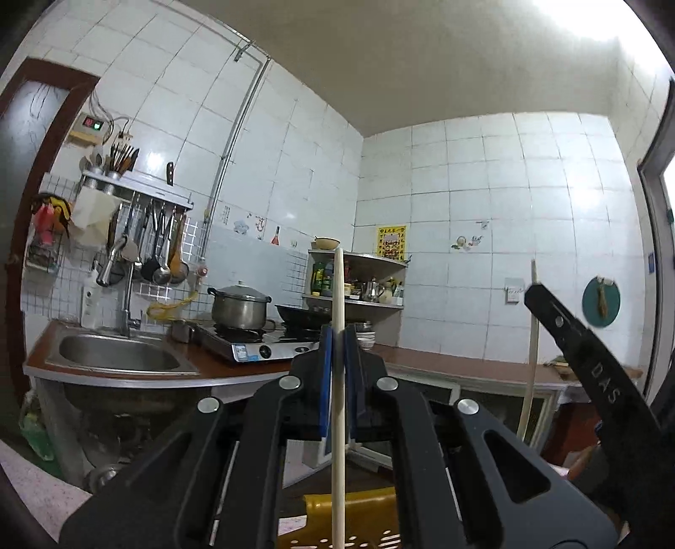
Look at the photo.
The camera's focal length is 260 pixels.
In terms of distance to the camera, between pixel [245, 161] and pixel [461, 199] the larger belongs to pixel [461, 199].
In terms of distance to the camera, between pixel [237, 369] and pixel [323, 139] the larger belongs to pixel [323, 139].
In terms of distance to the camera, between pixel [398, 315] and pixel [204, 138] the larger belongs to pixel [398, 315].
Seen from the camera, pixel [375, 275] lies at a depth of 2.01 meters.
